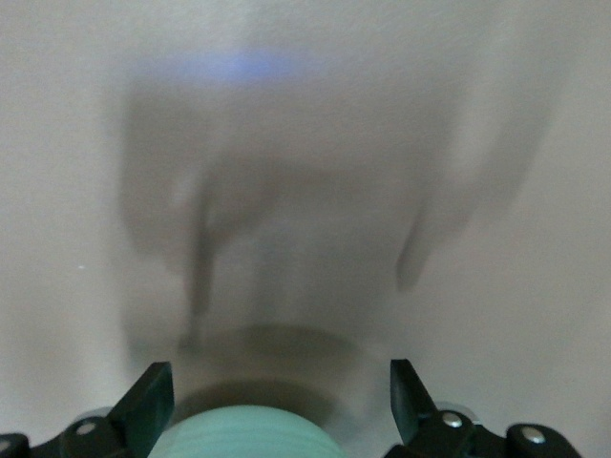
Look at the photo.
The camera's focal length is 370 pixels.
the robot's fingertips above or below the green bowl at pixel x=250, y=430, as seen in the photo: Above
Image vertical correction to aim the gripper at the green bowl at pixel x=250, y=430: Down
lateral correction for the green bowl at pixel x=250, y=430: Left
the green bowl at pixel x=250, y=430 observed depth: 16.7 cm
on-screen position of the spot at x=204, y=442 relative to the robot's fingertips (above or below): Below
